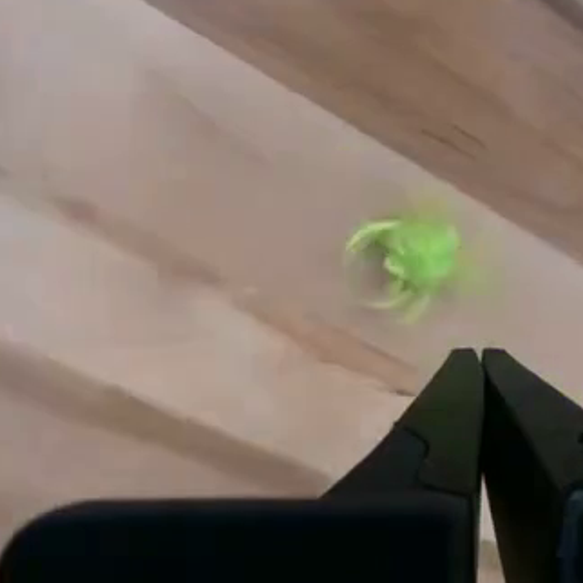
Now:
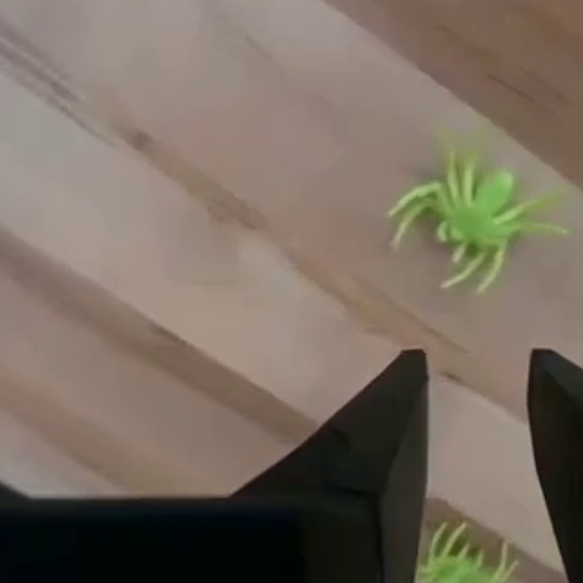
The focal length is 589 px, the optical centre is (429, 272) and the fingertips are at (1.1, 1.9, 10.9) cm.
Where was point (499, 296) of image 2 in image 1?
[443, 313]
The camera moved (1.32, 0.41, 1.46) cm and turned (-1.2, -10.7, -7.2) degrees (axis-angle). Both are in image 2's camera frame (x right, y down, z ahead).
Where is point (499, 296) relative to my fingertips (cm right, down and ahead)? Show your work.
Match in image 1: (443, 313)
Lens distortion: small
With the camera's turn undone = (443, 313) rotated by (1.2, 10.7, 7.2) degrees = (550, 310)
Shift in x = 550 - 499 = 51 px
Pixels from centre = 550 - 429 = 121 px
Depth = (focal length * move right - pixels from centre * move ahead) / shift = (589 * 1.32 - 121 * 1.46) / 51 = (777.48 - 176.66) / 51 = 600.82 / 51 = 11.8 cm
Right of the camera = (x - centre x) * depth / focal length = (499 - 429) * 11.8 / 589 = 1.4 cm
Down from the camera = (y - centre y) * depth / focal length = (296 - 272) * 11.8 / 589 = 0.5 cm
From the fingertips = (right, down, depth) - fingertips = (1.4, 0.5, 11.8) - (1.1, 1.9, 10.9) = (0.3, -1.4, 0.9) cm
If I closed now, would that point be between the fingertips? maybe
